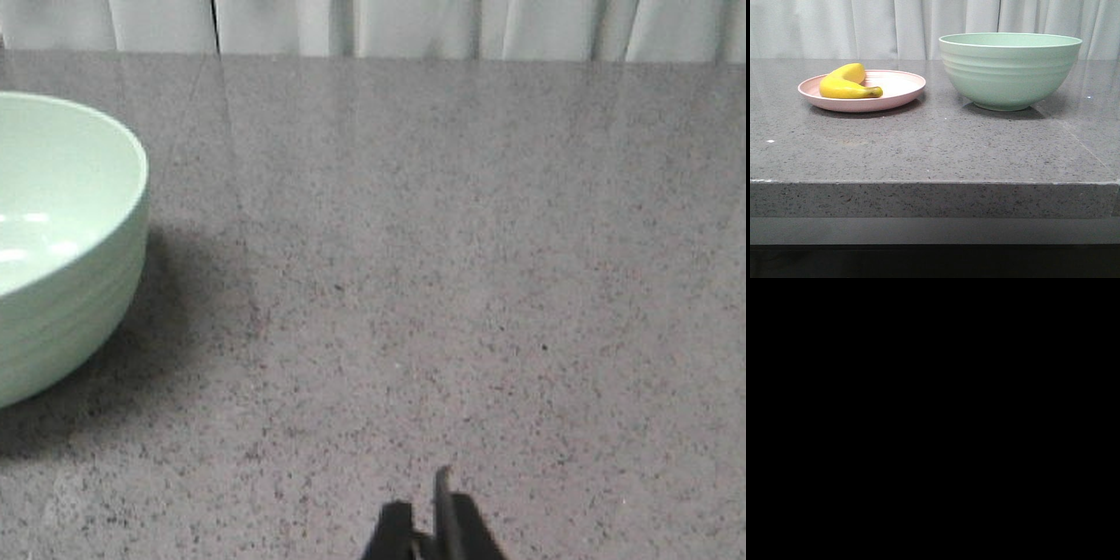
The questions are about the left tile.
the green bowl seen at (22, 261) lateral offset from jaws:
222 mm left
range to the green bowl seen at (22, 261):
419 mm
